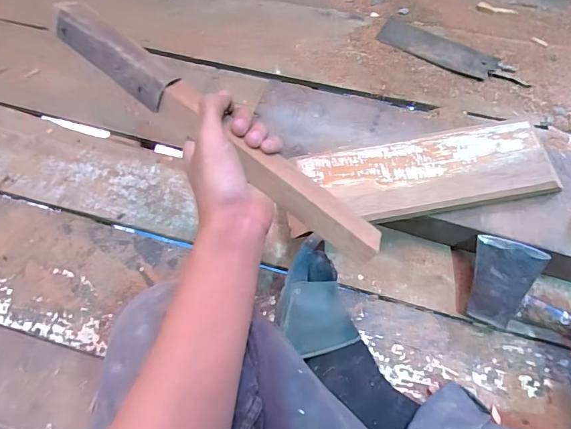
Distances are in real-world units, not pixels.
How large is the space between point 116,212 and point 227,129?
0.359 meters

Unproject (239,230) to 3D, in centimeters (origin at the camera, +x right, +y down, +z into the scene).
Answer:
(-3.4, 1.1, 27.6)

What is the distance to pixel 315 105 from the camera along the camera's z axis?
0.541 metres

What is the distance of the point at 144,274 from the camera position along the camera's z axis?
0.549 m

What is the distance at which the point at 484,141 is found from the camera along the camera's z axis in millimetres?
479

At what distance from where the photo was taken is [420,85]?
66.1 cm

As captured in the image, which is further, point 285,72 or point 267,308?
point 285,72

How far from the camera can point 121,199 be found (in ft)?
1.948

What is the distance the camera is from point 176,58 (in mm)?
695

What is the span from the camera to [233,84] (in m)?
0.693

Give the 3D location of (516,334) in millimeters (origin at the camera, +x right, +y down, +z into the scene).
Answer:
(309, 160, 501)

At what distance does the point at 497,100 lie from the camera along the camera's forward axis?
0.637 metres

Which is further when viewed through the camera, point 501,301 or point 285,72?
point 285,72

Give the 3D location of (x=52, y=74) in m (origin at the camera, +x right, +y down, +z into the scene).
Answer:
(-0.491, -0.294, 0.784)

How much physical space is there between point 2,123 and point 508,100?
34.50 inches

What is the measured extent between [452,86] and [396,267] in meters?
0.351

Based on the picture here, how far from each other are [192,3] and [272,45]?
21.1 centimetres

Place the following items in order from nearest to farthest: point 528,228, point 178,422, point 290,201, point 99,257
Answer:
point 178,422 → point 290,201 → point 528,228 → point 99,257

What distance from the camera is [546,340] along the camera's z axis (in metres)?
0.495

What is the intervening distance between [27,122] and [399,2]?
28.79 inches

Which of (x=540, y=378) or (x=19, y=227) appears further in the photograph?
(x=19, y=227)

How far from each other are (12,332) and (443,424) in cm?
56.9

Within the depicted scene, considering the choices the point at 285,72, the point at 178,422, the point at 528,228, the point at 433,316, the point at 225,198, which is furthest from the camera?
the point at 285,72
